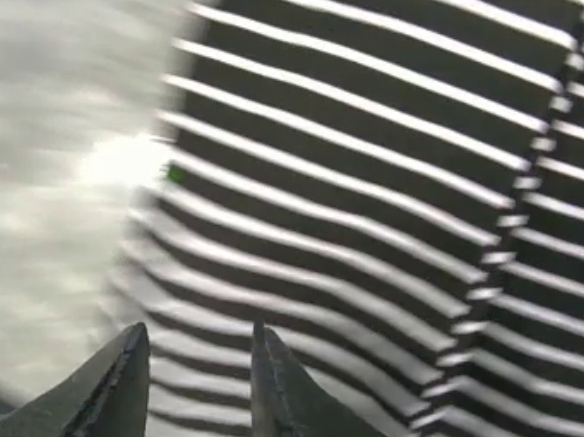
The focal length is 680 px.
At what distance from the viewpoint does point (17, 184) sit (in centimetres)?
21.4

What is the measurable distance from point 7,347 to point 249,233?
0.328 ft

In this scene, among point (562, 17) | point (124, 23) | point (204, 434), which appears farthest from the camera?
point (204, 434)

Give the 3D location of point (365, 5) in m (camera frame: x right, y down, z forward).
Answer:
(0.019, -0.056, 0.185)

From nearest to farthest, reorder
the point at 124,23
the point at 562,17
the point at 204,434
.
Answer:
1. the point at 562,17
2. the point at 124,23
3. the point at 204,434

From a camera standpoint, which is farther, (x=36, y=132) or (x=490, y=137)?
(x=36, y=132)

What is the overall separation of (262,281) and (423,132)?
0.063m

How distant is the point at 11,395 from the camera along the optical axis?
231 mm

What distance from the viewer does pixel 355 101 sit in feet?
0.623

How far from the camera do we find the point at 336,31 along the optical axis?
0.187 metres

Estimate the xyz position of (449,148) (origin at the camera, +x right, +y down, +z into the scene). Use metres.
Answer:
(0.042, -0.019, 0.188)

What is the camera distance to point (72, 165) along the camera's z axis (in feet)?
0.687

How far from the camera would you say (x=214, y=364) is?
0.213 m

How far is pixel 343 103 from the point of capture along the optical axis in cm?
19.1

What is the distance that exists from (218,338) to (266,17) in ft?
0.319

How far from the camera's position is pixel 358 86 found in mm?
189

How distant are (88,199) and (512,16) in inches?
5.21

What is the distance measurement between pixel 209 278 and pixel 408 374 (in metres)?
0.066

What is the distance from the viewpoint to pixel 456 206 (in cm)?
19.0

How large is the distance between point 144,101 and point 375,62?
6.8 centimetres

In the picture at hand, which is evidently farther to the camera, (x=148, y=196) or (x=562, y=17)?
(x=148, y=196)

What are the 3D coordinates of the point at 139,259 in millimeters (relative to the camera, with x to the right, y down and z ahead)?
(-49, 13, 211)
